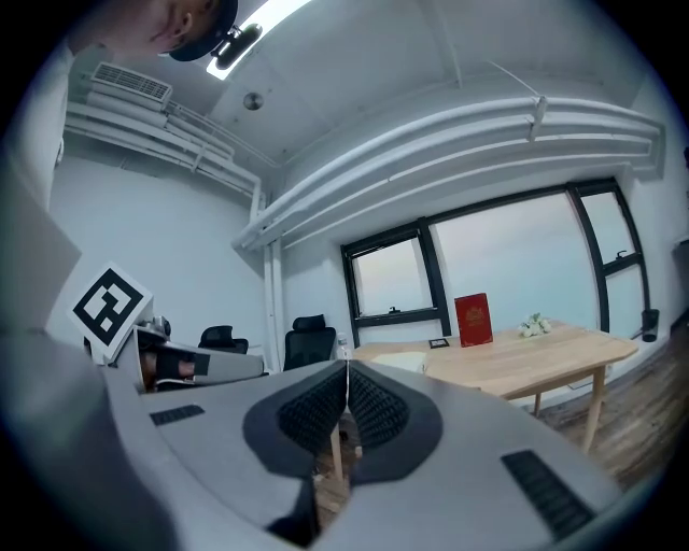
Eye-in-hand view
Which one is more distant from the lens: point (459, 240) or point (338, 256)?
Point (338, 256), by depth.
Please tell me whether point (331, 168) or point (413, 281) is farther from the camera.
Point (413, 281), it's more distant.
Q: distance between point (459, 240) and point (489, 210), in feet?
~1.4 ft
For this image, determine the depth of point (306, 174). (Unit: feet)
Close to 6.0 ft.
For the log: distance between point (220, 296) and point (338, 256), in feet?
approx 4.6 ft
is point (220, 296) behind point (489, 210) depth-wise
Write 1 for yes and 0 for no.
1
